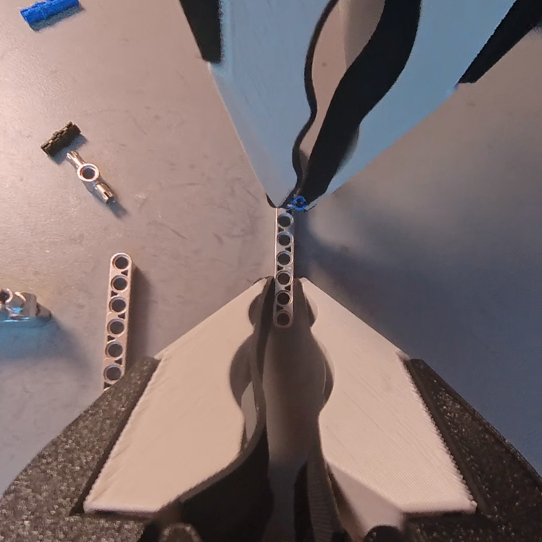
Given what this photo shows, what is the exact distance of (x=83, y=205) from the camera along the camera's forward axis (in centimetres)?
16.1

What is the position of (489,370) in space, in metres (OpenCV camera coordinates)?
(0.091, 0.042, 0.155)

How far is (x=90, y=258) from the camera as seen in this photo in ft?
0.505

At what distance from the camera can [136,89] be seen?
0.183 m

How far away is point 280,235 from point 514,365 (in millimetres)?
112

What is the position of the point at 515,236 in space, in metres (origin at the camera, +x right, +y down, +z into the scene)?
(0.113, -0.015, 0.180)

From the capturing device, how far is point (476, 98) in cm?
20.5

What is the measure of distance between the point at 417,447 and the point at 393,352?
30mm

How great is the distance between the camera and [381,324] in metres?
0.157

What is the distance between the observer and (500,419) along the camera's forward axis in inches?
5.82

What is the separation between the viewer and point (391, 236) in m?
0.172

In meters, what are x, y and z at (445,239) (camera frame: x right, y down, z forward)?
(0.078, -0.013, 0.175)

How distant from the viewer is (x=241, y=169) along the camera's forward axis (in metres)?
0.175

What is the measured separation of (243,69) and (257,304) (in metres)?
0.063

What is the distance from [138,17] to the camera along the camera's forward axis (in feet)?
0.644
